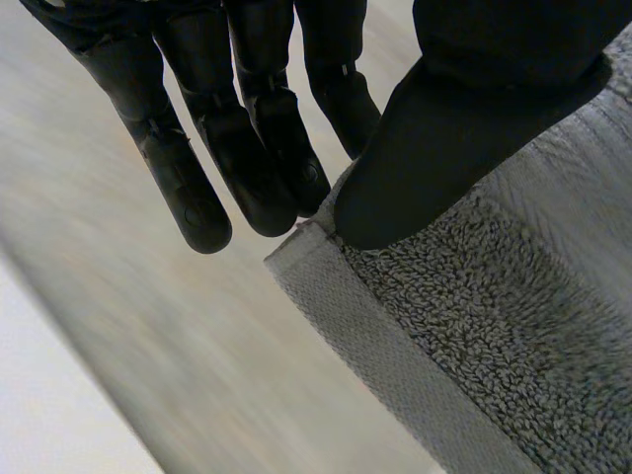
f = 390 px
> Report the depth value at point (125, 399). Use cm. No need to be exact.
49 cm
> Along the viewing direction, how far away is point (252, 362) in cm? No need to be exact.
50 cm
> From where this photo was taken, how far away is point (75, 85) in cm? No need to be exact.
54 cm
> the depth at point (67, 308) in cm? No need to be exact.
50 cm
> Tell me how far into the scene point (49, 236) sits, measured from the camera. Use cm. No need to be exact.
52 cm
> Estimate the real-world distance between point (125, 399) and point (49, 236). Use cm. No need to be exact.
24 cm
